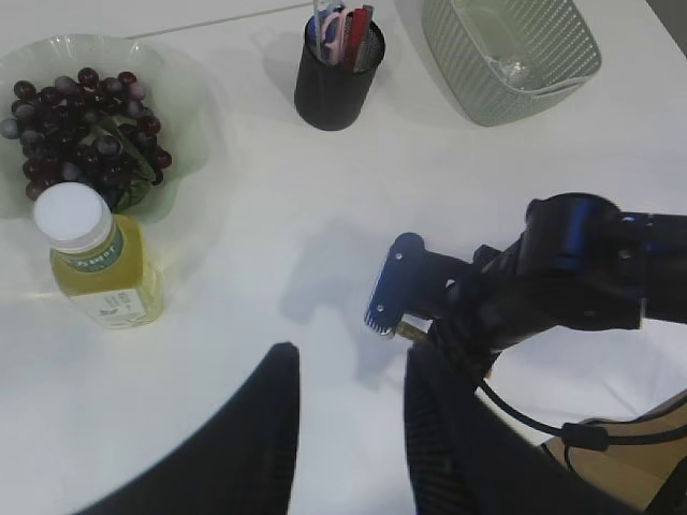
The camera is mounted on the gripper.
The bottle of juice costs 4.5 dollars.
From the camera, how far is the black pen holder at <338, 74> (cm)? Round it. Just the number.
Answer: 52
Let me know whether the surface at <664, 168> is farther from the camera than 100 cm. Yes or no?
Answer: no
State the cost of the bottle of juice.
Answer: 4.5 dollars
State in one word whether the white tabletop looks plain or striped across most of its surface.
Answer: Plain
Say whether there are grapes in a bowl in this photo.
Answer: Yes, there are dark grapes in a bowl.
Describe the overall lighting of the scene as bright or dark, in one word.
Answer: Bright
